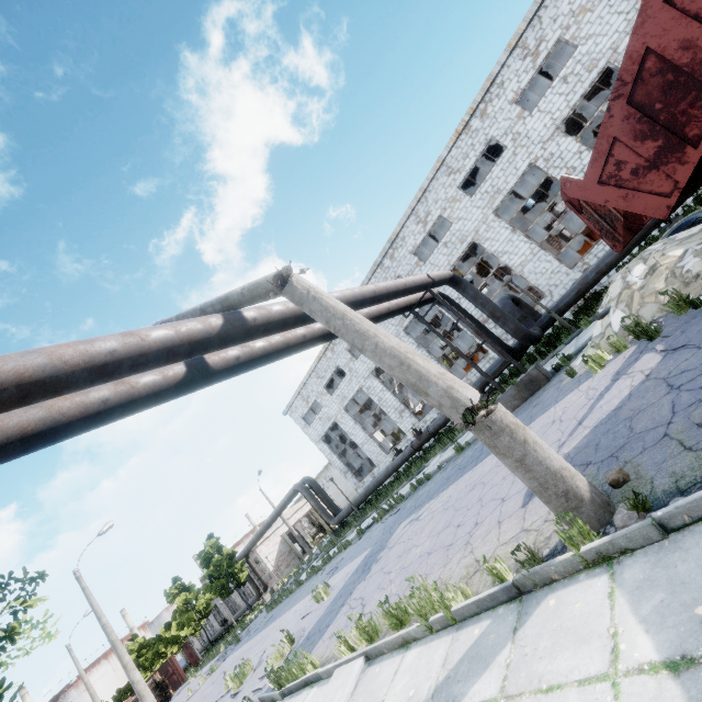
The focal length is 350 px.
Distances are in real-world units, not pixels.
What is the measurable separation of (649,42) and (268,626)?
24.6m

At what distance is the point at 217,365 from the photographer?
6141mm

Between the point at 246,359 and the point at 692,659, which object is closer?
the point at 692,659

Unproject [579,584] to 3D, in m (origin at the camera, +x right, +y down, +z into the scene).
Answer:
(1.96, 1.99, 3.00)

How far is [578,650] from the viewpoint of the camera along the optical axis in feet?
8.20

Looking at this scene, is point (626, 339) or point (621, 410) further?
point (626, 339)

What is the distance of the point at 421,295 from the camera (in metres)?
13.4

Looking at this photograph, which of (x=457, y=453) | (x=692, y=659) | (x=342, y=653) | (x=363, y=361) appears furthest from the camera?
(x=363, y=361)

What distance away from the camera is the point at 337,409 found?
2972cm

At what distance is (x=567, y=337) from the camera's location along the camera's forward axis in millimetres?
14406

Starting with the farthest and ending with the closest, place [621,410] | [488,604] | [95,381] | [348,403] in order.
[348,403]
[621,410]
[95,381]
[488,604]

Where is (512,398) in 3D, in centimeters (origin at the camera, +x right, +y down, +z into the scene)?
(521, 154, 1130)

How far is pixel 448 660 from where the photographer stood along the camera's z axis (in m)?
3.63

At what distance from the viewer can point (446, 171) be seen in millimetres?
20250

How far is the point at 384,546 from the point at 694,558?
9.71 metres

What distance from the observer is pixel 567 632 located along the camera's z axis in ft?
8.87

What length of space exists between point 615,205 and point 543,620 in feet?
22.1

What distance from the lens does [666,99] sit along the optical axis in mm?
5094

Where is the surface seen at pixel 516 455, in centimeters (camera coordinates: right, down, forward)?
(170, 108, 361)

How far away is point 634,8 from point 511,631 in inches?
899

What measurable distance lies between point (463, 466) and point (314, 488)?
20455mm

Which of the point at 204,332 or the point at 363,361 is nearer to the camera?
the point at 204,332

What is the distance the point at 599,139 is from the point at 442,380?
5.39 m
